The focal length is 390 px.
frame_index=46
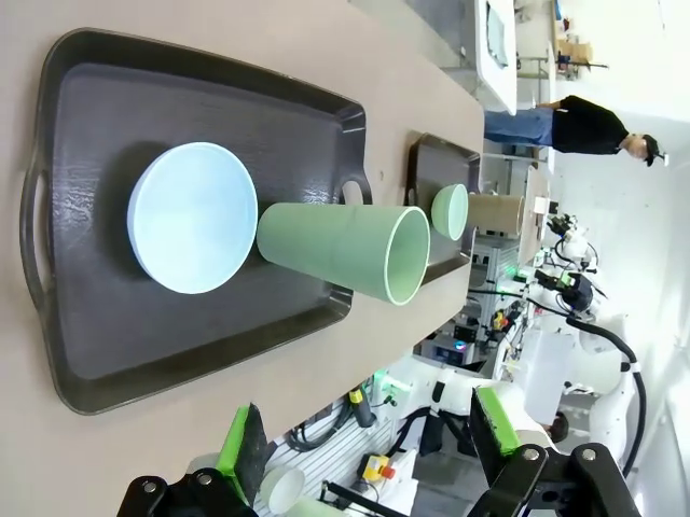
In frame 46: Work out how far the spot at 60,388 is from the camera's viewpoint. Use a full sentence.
The spot at 60,388 has a depth from the camera of 238 mm.
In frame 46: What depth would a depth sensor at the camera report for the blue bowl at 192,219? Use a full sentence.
Looking through the camera, the blue bowl at 192,219 is about 311 mm away.
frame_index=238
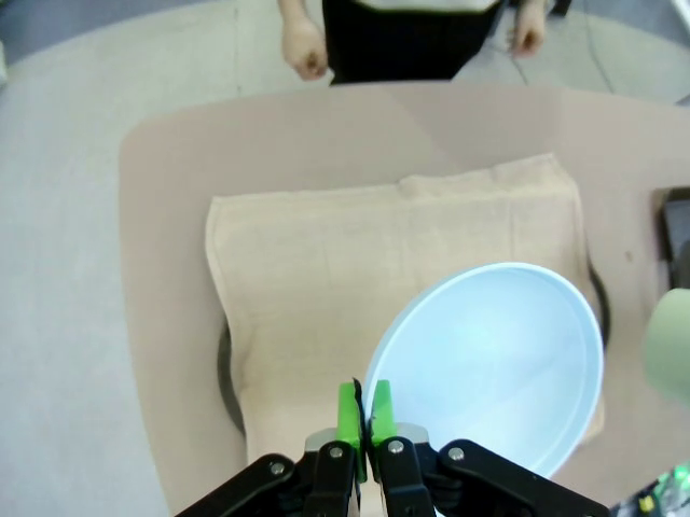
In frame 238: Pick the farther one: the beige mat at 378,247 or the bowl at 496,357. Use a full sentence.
Of the beige mat at 378,247 and the bowl at 496,357, the more remote from the camera is the beige mat.
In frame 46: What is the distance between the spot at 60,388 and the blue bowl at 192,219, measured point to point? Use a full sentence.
The estimated distance from the blue bowl at 192,219 to the spot at 60,388 is 177 mm.
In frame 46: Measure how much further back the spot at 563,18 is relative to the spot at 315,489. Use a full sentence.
From the camera, the spot at 563,18 is more distant than the spot at 315,489 by 2142 mm.
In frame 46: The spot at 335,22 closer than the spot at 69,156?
Nope.
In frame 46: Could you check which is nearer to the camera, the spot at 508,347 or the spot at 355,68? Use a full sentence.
Comparing the spot at 508,347 and the spot at 355,68, the smaller distance from the camera belongs to the spot at 355,68.
